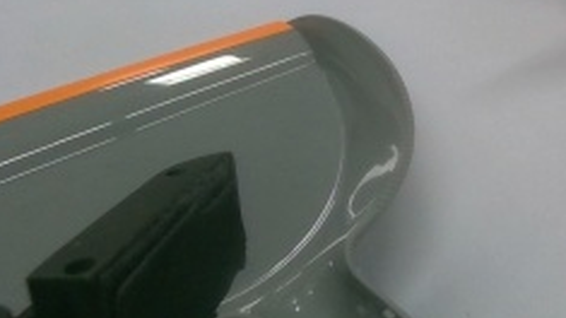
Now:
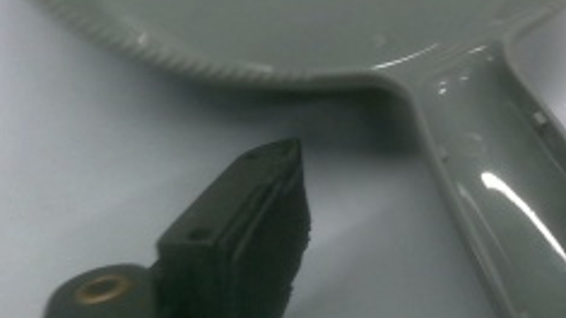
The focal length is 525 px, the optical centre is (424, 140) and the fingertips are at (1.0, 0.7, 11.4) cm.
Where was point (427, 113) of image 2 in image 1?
out of view
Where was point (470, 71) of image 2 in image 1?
[316, 283]
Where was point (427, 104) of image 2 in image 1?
out of view
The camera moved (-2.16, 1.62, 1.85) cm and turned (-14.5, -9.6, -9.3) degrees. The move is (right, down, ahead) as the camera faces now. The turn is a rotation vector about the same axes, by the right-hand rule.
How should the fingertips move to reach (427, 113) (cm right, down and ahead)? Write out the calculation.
Match in image 1: out of view, so can't triangulate
Depth ~ 13.8 cm
Right of the camera = (x - centre x) * depth / focal length = (427 - 424) * 13.8 / 525 = 0.1 cm
Down from the camera = (y - centre y) * depth / focal length = (113 - 140) * 13.8 / 525 = -0.7 cm
From the fingertips = (right, down, depth) - fingertips = (0.1, -0.7, 13.8) - (1.0, 0.7, 11.4) = (-0.9, -1.4, 2.4) cm
Between the fingers? no
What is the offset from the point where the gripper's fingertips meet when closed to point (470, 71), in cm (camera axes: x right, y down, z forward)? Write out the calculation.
Match in image 1: (316, 283)
Lens distortion: small
Corrected for the turn = (316, 283) rotated by (14.5, 9.6, 9.3) degrees = (398, 134)
Disparity in x = 398 - 470 = -72 px
Pixels from centre = 398 - 424 = -26 px
Depth = (focal length * move right - pixels from centre * move ahead) / disparity = (525 * (-2.16) - (-26) * 1.85) / (-72) = (-1134 - (-48.1)) / (-72) = -1085.9 / (-72) = 15.1 cm
Right of the camera = (x - centre x) * depth / focal length = (470 - 424) * 15.1 / 525 = 1.3 cm
Down from the camera = (y - centre y) * depth / focal length = (71 - 140) * 15.1 / 525 = -2.0 cm
From the fingertips = (right, down, depth) - fingertips = (1.3, -2.0, 15.1) - (1.0, 0.7, 11.4) = (0.3, -2.7, 3.7) cm
Between the fingers? no
